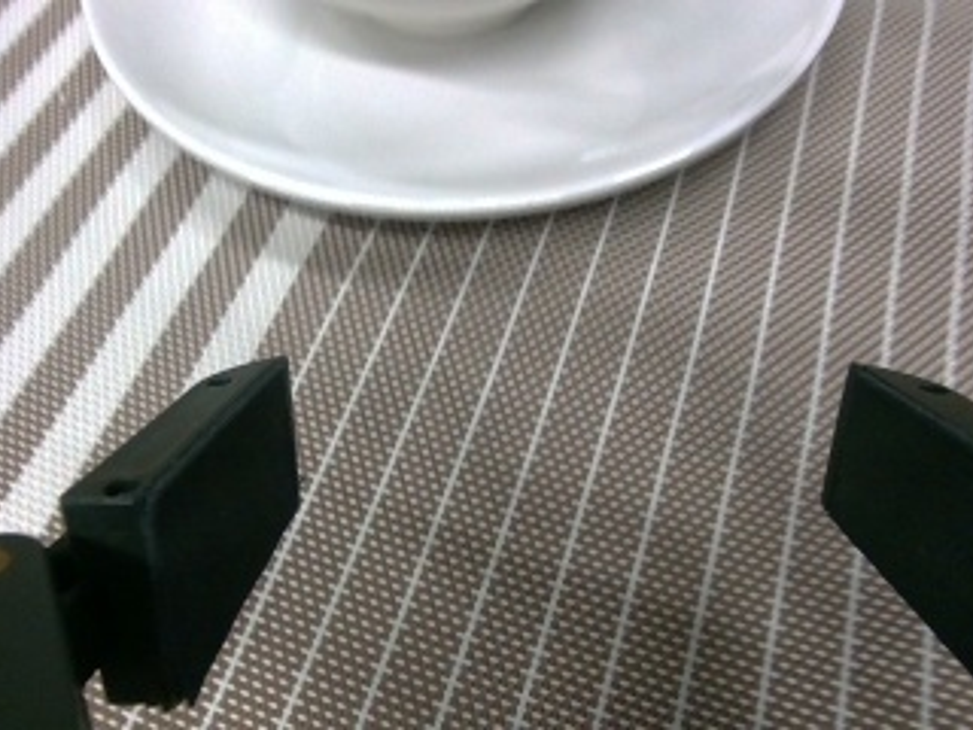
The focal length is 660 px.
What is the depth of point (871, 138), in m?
0.16
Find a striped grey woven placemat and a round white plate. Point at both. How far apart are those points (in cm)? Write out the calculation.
Striped grey woven placemat: pixel (506, 424), depth: about 13.4 cm
Round white plate: pixel (460, 123), depth: about 16.2 cm
Difference in the image plane: about 7.2 cm
Depth difference = 16.2 - 13.4 = 2.8 cm
Straight-line distance = sqrt(difference in the image plane^2 + depth difference^2) = sqrt(7.2^2 + 2.8^2) = 7.7 cm
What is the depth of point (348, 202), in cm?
13.6
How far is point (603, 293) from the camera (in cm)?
14.6
